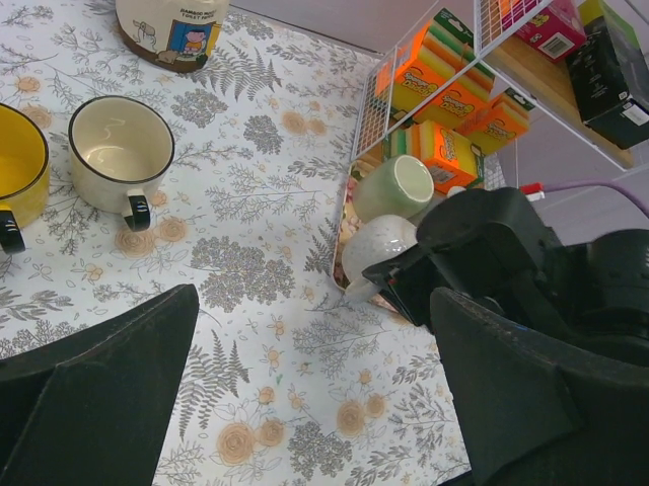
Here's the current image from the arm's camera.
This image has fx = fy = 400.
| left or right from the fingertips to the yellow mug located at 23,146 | Left |
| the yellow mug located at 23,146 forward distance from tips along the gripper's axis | 21 centimeters |
